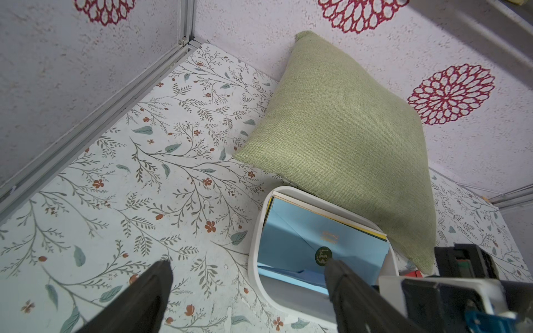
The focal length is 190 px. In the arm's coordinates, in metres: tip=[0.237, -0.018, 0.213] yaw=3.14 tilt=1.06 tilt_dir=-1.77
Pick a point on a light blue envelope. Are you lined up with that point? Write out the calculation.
Light blue envelope: at (302, 239)
Where the gripper would land if lowered straight down: (205, 282)
Error right in the image ≈ 0.130 m
Error up in the image ≈ 0.050 m
Image right, in the arm's axes = (cos(yaw), sin(yaw)) = (cos(3.14), sin(3.14)) = (-1.000, 0.002)
Image up, in the arm's axes = (-sin(yaw), cos(yaw)) = (-0.002, -1.000)
Move = error right × image right + error up × image up = 0.130 × (-1.000, 0.002) + 0.050 × (-0.002, -1.000) = (-0.130, -0.050) m
Target = tip + move = (0.237, -0.018) + (-0.130, -0.050) = (0.107, -0.068) m
Length of the move = √((-0.130)² + (-0.050)²) = 0.139 m
Lined up (within 0.02 m)? 0.139 ≥ 0.02, so no
